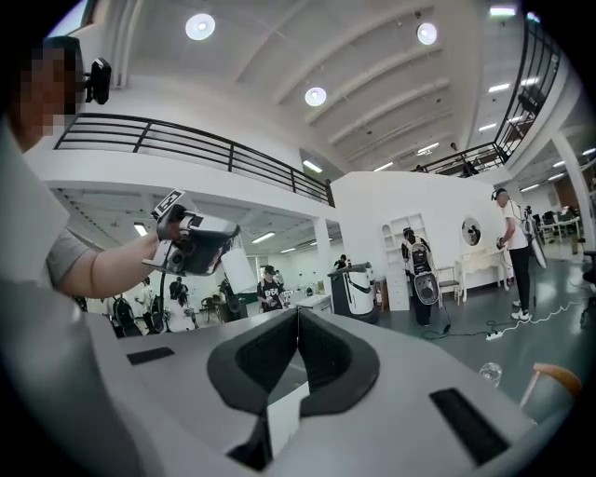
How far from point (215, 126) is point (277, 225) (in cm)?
294.3

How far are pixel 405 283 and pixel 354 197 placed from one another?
2.41 meters

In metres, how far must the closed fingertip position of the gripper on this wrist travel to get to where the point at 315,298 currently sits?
3.09

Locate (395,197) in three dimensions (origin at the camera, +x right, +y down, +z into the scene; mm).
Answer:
(2188, -976, 2769)

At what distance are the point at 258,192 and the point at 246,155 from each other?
99.0 centimetres

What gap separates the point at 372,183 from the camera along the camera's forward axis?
3.17m

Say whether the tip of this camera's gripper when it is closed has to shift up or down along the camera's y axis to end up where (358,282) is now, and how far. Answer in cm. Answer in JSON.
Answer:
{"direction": "down", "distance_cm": 66.7}

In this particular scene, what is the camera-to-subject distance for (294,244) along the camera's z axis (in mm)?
6559

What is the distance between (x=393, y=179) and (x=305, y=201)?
215.5 centimetres

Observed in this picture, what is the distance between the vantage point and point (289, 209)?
2.65 metres

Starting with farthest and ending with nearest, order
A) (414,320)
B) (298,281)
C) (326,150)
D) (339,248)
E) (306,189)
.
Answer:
(298,281)
(339,248)
(326,150)
(306,189)
(414,320)

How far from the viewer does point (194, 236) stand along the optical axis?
0.21 m

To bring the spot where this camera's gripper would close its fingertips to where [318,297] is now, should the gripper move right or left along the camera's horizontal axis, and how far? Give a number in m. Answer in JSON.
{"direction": "right", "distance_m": 0.426}

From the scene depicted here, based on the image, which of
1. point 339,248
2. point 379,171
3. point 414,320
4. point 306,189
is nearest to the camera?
point 414,320

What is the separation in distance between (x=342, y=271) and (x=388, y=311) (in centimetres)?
132.1

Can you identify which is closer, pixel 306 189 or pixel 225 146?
pixel 225 146

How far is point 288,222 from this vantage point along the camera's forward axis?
396.8 centimetres

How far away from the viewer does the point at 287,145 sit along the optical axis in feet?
11.41

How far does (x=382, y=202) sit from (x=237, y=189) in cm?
307.1

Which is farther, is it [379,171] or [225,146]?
[379,171]

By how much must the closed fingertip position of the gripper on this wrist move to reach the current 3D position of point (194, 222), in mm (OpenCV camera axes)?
(-173, -85, 101)

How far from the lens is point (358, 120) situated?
4076mm

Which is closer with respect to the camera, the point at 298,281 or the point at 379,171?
the point at 379,171

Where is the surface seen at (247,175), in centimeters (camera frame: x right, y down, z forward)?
(-99.6, -125.3, 247.2)

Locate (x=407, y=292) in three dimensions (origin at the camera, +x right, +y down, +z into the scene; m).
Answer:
(2.048, 0.970, 2.192)

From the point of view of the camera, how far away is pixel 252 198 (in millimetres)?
2139

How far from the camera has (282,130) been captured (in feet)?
11.24
